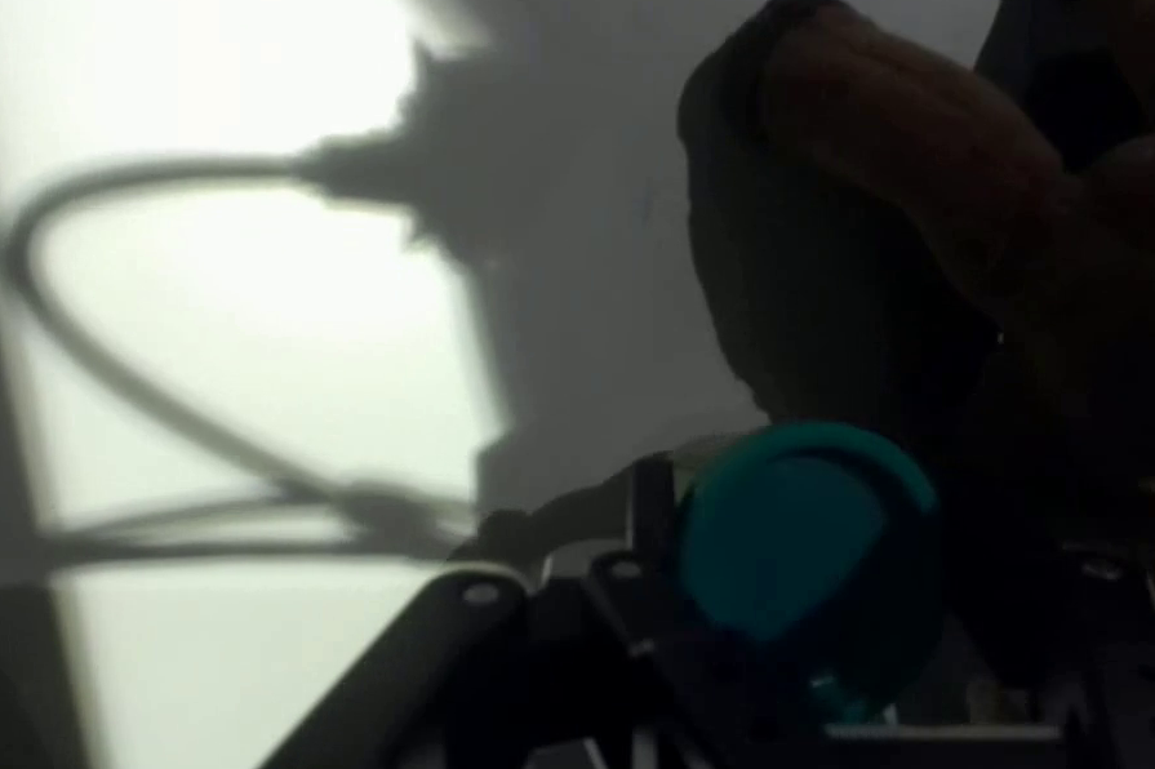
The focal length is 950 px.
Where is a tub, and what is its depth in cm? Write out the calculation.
Pixel: (794, 524)
Endpoints: (709, 464), (935, 639)
Apparent size = √((935 - 709)² + (639 - 464)²) = 286 px
Real size ≈ 4.9 cm
Distance from the camera = focal length × real size / apparent size = 950 × 4.9 / 286 = 16.3 cm
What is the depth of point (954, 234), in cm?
16.0
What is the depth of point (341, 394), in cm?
21.5
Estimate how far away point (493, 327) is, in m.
0.216
